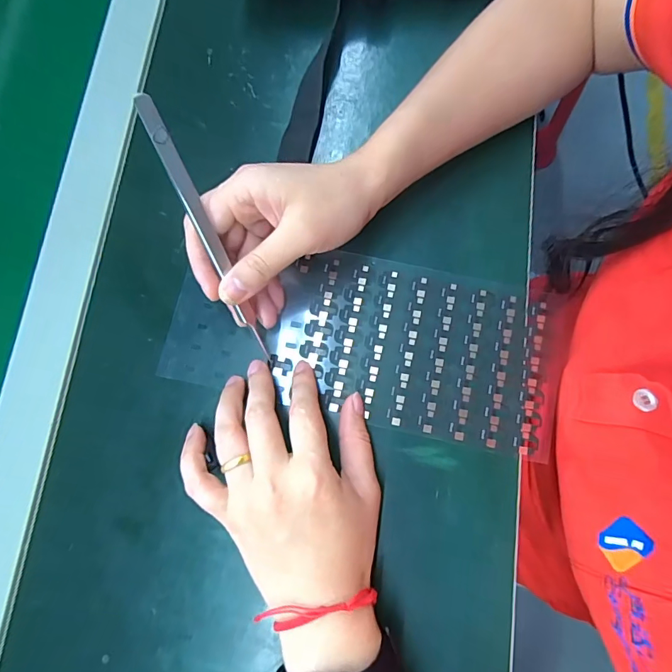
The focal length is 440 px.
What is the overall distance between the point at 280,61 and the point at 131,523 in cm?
34.7

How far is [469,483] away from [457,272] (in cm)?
14.1

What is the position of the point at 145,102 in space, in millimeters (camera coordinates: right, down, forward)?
(-96, -118, 225)

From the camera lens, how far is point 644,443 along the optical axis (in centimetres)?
22.1

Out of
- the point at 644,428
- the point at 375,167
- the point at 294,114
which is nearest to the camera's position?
the point at 644,428

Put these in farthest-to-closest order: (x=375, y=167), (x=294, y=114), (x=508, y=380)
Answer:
(x=294, y=114) > (x=508, y=380) > (x=375, y=167)

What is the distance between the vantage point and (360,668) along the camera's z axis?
8.48 inches

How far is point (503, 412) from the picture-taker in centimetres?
28.7

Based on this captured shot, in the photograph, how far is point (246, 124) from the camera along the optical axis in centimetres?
33.4

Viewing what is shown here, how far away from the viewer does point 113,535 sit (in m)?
0.276

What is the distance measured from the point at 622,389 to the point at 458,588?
152mm

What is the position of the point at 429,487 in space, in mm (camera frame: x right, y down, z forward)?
(59, 96, 280)

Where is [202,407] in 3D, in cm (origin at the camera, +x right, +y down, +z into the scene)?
(-8.8, 4.7, 29.5)

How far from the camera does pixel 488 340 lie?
29.7cm

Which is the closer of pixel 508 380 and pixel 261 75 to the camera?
pixel 508 380

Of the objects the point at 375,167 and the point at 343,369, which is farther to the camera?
the point at 343,369

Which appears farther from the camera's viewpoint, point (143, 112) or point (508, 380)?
point (508, 380)

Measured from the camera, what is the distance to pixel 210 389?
298 mm

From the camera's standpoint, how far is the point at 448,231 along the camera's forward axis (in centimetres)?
31.2

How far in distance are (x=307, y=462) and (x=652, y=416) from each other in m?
0.177

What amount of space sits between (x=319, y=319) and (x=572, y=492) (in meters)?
0.190

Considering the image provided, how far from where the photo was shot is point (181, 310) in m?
0.307

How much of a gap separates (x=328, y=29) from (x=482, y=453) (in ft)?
1.100
